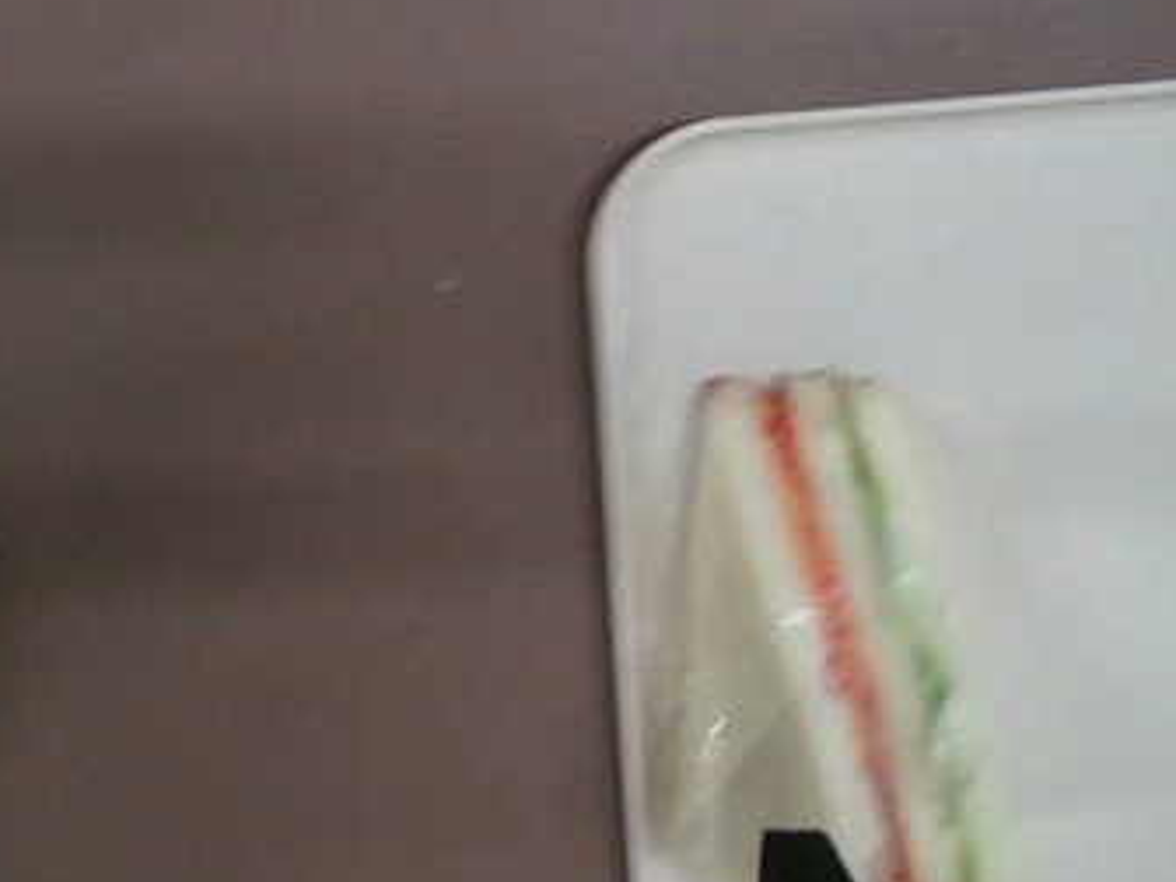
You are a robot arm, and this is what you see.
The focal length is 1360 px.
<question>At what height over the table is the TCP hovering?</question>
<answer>21.0 centimeters</answer>
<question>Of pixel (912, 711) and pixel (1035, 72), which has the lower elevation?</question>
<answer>Pixel (1035, 72)</answer>
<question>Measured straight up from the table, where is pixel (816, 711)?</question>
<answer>5.5 centimeters</answer>
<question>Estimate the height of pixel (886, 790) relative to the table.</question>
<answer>5.3 centimeters</answer>
